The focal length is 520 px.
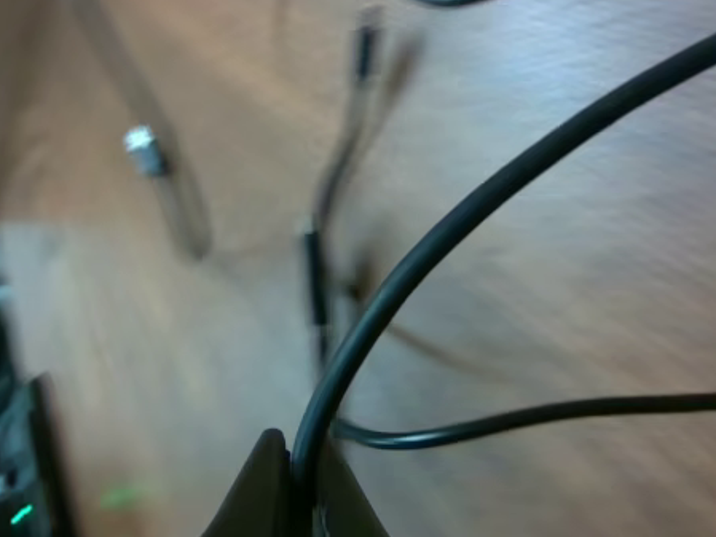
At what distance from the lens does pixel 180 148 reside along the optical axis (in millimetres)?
299

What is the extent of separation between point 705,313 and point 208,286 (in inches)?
8.33

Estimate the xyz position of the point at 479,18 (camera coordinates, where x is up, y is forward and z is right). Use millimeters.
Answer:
(77, 162, 37)

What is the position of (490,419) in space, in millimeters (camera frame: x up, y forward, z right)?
(-43, 150, 37)

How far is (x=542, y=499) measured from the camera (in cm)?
13.9

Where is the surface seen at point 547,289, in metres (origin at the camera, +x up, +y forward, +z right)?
(-0.005, 0.142, 0.049)

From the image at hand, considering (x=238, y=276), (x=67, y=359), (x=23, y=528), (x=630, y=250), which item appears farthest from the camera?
(x=67, y=359)

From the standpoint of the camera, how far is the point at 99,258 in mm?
387

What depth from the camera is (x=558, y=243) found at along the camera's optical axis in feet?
0.463

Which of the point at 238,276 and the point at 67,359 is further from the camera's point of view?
the point at 67,359

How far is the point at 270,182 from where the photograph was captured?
0.232 meters

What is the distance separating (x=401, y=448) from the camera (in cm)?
17.1

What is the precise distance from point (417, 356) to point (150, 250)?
0.216 m

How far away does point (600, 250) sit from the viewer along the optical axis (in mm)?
134

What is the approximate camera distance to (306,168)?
0.704 feet

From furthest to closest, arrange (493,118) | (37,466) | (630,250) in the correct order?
(37,466) → (493,118) → (630,250)

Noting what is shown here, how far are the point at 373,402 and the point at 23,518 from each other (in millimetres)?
353

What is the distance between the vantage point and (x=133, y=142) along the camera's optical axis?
338 mm

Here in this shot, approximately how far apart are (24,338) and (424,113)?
22.14 inches

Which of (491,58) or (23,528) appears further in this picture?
(23,528)

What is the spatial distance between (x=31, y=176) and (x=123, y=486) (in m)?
0.431

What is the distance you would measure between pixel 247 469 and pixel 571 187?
0.357ft
